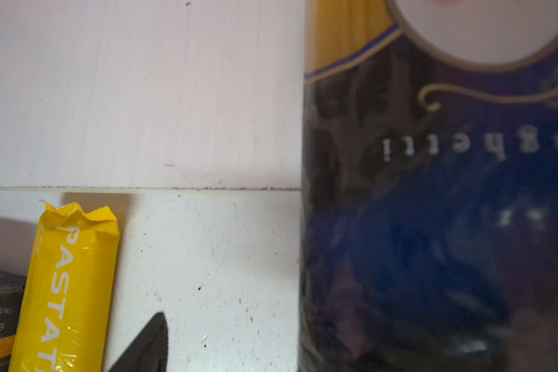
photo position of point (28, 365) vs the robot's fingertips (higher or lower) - Lower
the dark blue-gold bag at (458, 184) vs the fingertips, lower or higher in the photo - Higher
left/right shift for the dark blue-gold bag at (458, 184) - Right by 0.044 m
